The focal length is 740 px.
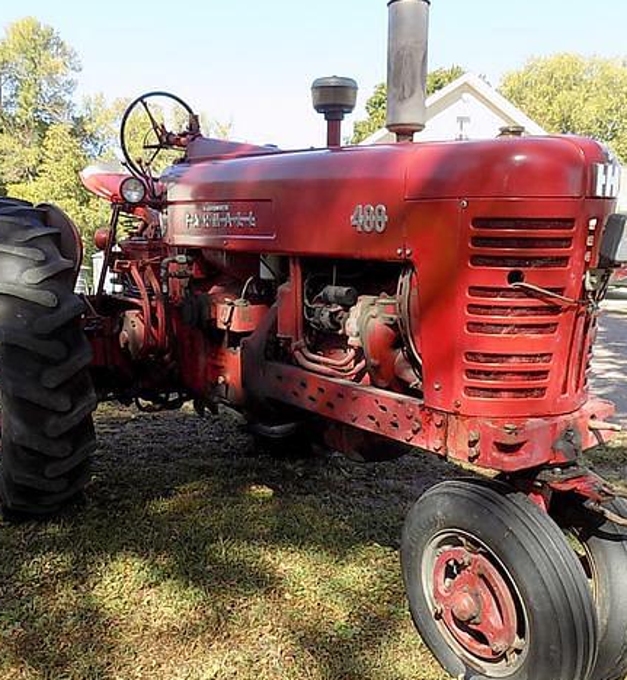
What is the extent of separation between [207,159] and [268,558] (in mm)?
1920

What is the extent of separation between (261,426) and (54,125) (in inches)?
1216

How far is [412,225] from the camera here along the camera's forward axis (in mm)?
2236

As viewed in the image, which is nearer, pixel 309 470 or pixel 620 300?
pixel 309 470

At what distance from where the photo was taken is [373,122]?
35672 mm

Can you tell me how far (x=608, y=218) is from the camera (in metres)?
2.15

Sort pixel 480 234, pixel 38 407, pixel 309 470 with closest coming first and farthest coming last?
pixel 480 234 < pixel 38 407 < pixel 309 470

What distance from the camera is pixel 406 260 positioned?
2294mm

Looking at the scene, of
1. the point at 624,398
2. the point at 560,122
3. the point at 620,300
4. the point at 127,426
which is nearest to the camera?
the point at 127,426

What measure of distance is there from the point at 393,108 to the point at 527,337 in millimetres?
1206

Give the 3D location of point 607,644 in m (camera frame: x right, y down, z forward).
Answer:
(0.86, 0.89, 2.22)

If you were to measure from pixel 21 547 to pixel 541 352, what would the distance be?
2.17 meters

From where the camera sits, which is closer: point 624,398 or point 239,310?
point 239,310

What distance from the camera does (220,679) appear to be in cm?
227

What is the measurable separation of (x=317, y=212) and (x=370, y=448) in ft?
3.00

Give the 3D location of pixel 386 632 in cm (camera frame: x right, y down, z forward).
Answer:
(24, 98, 252)

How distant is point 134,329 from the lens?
3.66 metres

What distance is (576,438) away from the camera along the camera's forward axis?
223 cm

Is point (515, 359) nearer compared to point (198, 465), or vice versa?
point (515, 359)

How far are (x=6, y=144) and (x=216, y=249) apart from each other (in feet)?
101

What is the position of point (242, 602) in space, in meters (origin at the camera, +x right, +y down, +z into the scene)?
(-0.25, 0.93, 2.68)

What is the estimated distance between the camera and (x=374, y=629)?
2.54 metres

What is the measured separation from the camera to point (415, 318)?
2340 mm
